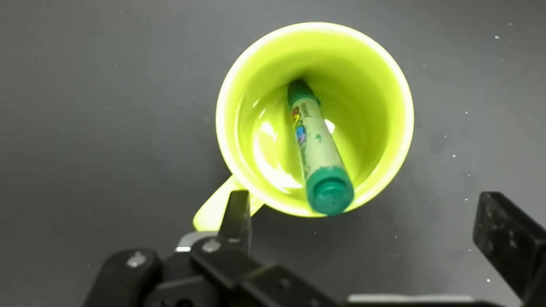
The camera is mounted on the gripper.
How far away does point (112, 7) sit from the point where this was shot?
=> 29.3 cm
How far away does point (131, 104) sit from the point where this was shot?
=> 28.6 cm
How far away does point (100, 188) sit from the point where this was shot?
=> 28.2 cm
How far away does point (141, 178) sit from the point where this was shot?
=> 28.1 cm
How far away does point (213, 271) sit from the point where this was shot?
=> 10.5 cm
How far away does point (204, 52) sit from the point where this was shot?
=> 28.7 cm
